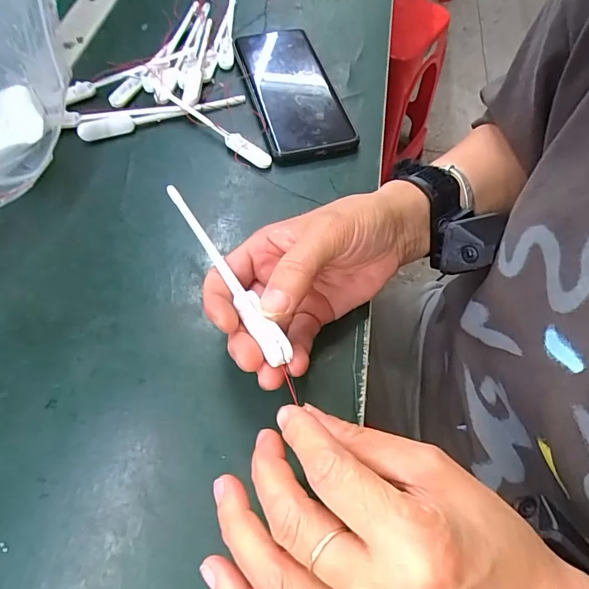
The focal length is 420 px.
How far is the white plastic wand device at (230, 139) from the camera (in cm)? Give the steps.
Opposite edges: (155, 87), (270, 166)
Physical size ≈ 12.0 cm
Size in the image = √((270 - 155)² + (166 - 87)²) = 140 px
Distance from the camera = focal length × physical size / size in the image = 420 × 12.0 / 140 = 36.0 cm
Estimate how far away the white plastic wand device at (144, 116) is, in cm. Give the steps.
Opposite edges: (76, 130), (245, 98)
Physical size ≈ 15.1 cm
Size in the image = √((245 - 76)² + (130 - 98)²) = 172 px
Distance from the camera = focal length × physical size / size in the image = 420 × 15.1 / 172 = 36.9 cm
